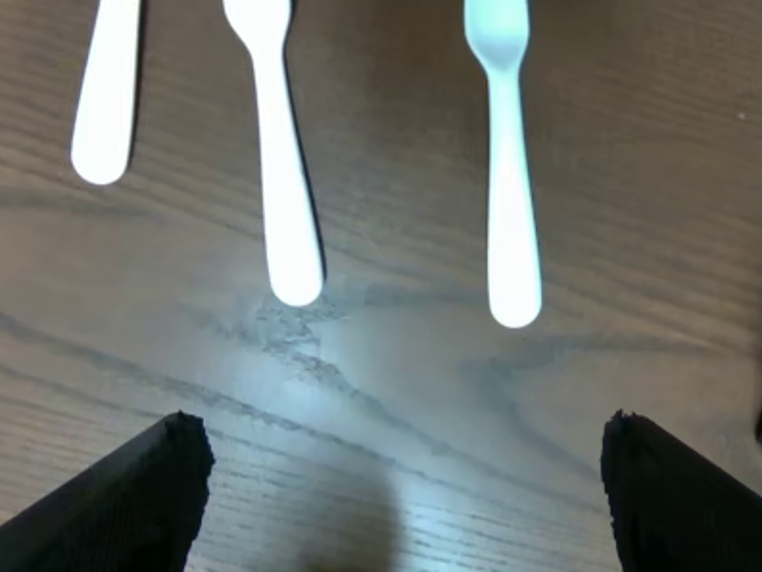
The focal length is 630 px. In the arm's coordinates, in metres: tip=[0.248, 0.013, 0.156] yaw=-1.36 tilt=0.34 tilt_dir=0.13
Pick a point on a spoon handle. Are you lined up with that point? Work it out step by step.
Spoon handle: pixel (118, 35)
Going straight down, the gripper lands at: (387, 263)
Error right in the picture ≈ -0.107 m
Error up in the picture ≈ 0.091 m
Picture right, in the arm's axes = (cos(yaw), sin(yaw)) = (cos(-1.36), sin(-1.36)) = (0.209, -0.978)
Picture up, in the arm's axes = (-sin(yaw), cos(yaw)) = (0.978, 0.209)
Move = error right × picture right + error up × picture up = -0.107 × (0.209, -0.978) + 0.091 × (0.978, 0.209) = (0.067, 0.124) m
Target = tip + move = (0.248, 0.013) + (0.067, 0.124) = (0.315, 0.137) m
Length of the move = √(0.067² + 0.124²) = 0.141 m
Lined up (within 0.02 m)? 0.141 ≥ 0.02, so no
